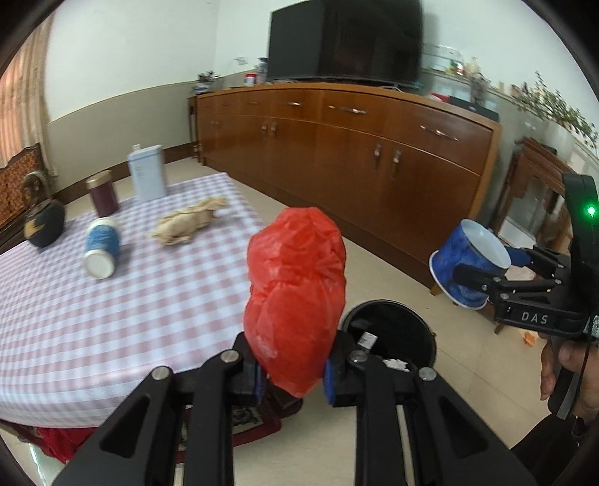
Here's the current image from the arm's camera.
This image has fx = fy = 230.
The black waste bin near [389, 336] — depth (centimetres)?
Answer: 58.9cm
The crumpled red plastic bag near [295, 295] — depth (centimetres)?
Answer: 7.6cm
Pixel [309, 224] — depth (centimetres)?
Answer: 9.0cm
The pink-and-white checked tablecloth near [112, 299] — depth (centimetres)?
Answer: 23.9cm
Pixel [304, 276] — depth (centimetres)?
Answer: 8.1cm
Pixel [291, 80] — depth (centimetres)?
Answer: 125.5cm
